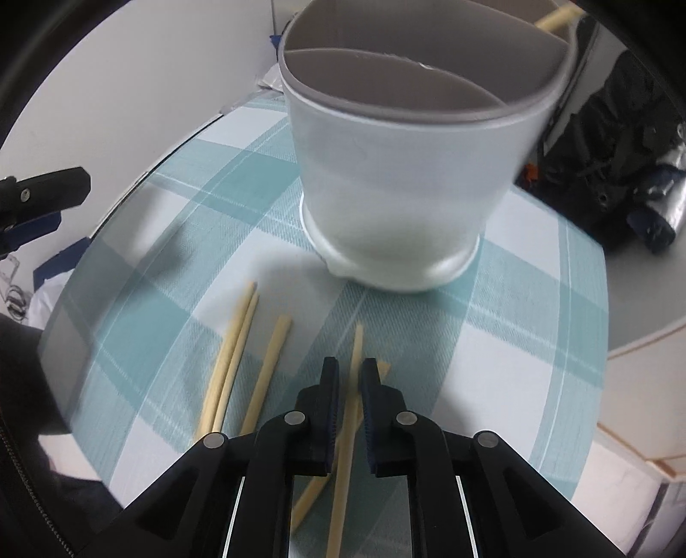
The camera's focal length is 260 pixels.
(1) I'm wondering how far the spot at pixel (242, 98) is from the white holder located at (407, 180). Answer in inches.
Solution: I get 46.0 inches.
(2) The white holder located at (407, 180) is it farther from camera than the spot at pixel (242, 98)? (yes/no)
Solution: no
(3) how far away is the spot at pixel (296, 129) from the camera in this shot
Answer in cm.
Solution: The spot at pixel (296, 129) sits about 8.2 centimetres away.
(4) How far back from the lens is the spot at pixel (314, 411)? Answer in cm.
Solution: It's roughly 8.3 centimetres from the lens.
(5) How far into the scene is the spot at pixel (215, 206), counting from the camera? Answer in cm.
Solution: That's 17.1 centimetres.
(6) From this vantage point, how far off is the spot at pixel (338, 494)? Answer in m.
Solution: Estimated at 0.103 metres.
